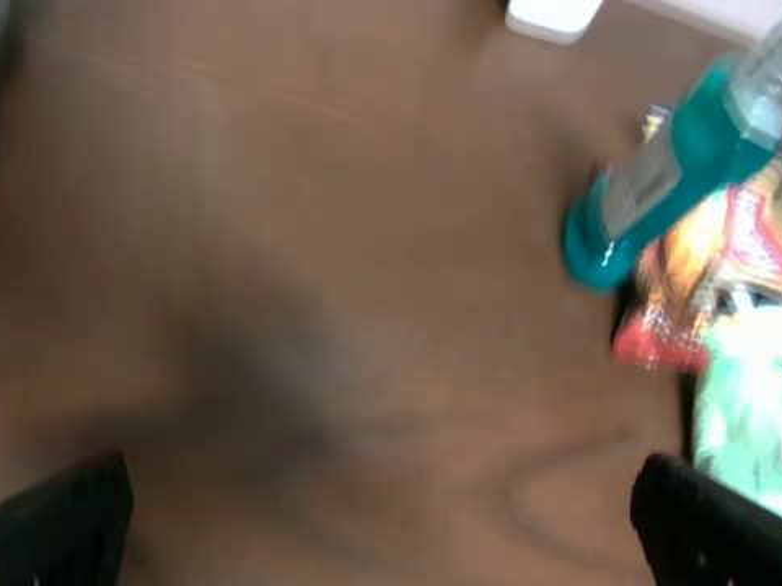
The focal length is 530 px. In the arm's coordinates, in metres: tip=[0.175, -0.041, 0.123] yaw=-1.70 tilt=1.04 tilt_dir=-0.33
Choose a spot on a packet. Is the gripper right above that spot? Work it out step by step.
Packet: at (742, 244)
Going straight down, the gripper lands at: (255, 553)
Offset right in the image: about 0.307 m
Offset up in the image: about 0.206 m
Image right, in the arm's axes = (cos(yaw), sin(yaw)) = (cos(-1.70), sin(-1.70)) = (-0.129, -0.992)
Image up, in the arm's axes = (-sin(yaw), cos(yaw)) = (0.992, -0.129)
Move = offset right * image right + offset up * image up = 0.307 * (-0.129, -0.992) + 0.206 * (0.992, -0.129) = (0.165, -0.331) m
New position = tip + move = (0.175, -0.041) + (0.165, -0.331) = (0.340, -0.372) m
Distance to move = sqrt(0.165^2 + (-0.331)^2) = 0.370 m
Lined up (within 0.02 m)? 0.370 >= 0.02, so no
